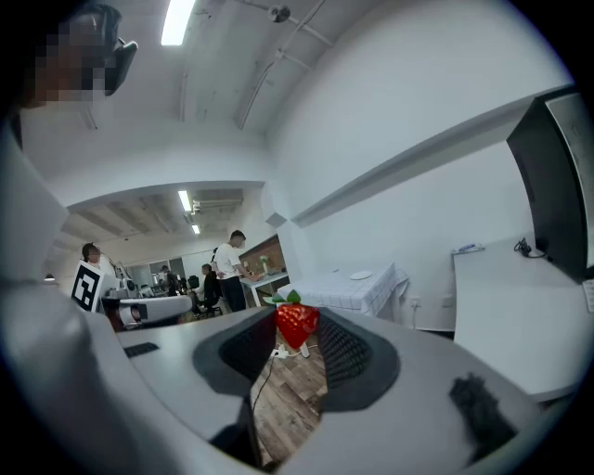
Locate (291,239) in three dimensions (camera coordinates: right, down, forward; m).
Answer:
(-0.084, 0.046, 1.836)

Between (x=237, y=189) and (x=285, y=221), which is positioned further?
(x=237, y=189)

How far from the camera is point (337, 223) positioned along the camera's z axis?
1.419m

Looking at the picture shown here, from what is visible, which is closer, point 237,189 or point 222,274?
point 222,274

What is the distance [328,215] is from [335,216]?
10.2cm

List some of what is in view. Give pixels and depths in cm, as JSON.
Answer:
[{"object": "red strawberry", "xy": [298, 324], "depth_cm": 9.9}, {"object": "small white plate", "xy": [362, 275], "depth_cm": 89.3}, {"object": "checkered cloth", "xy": [345, 288], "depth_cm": 75.7}]

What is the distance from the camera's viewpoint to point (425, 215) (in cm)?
76.9

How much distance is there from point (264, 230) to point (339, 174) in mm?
2009

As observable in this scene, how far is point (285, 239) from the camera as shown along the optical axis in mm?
1974

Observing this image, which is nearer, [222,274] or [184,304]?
[184,304]

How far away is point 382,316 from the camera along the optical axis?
98.1cm

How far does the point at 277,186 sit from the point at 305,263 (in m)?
1.126

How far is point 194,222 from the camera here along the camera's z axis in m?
4.227

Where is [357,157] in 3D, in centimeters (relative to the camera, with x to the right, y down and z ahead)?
(46.5, -61.9, 96.2)

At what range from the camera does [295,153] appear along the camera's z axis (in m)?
1.544

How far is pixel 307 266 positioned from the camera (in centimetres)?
181.5

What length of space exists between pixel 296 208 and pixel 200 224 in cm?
527.1

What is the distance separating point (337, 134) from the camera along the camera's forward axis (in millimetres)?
1054
